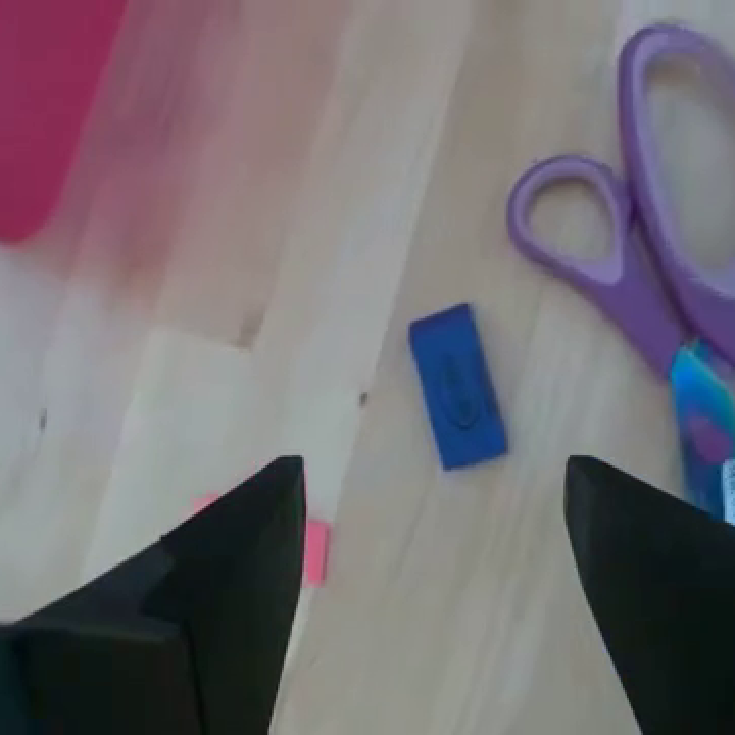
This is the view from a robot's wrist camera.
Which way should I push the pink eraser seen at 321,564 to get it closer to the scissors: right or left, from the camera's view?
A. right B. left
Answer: A
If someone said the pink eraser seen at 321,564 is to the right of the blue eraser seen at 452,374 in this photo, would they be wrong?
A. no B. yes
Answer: B
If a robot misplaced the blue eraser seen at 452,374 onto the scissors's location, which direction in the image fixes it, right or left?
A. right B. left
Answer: B
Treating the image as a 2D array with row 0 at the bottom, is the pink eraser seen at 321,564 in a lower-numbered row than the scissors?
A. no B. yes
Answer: B
